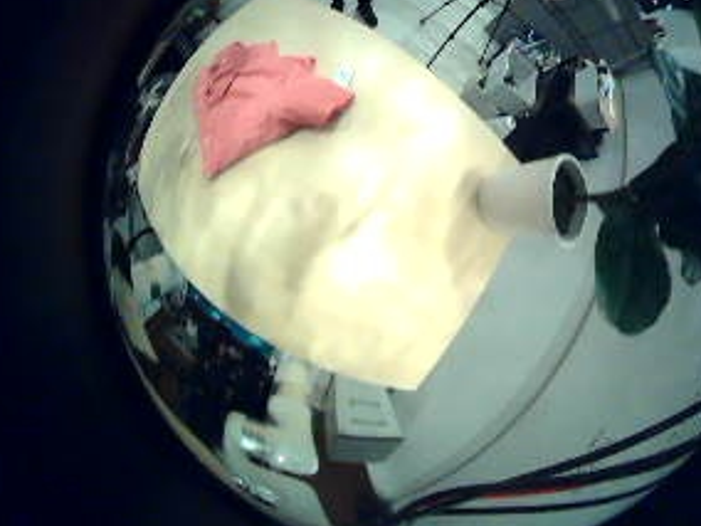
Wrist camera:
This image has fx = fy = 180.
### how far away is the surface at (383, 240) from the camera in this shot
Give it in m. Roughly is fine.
0.39 m

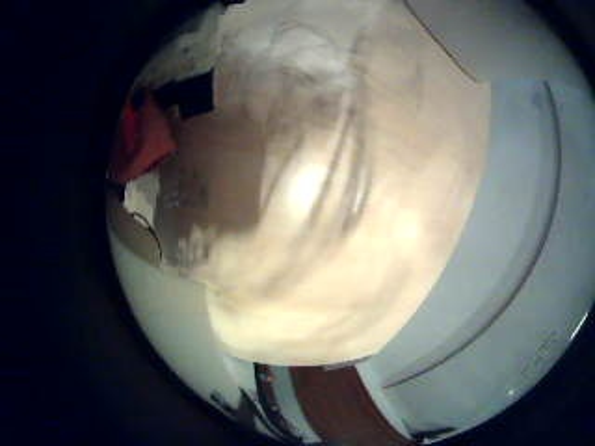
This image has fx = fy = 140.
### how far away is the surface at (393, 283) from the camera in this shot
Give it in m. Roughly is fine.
0.13 m

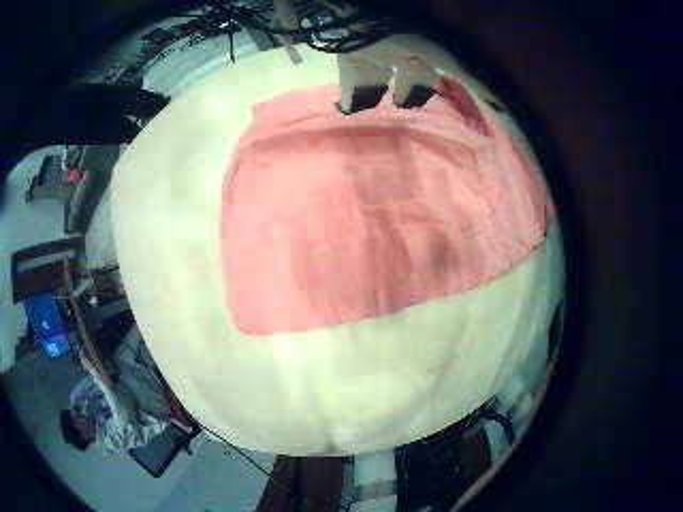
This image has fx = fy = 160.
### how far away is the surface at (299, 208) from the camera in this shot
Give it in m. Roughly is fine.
0.13 m

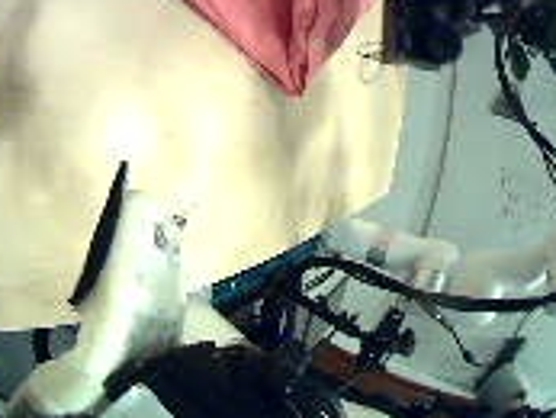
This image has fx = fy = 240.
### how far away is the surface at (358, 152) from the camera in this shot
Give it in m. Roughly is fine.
0.53 m

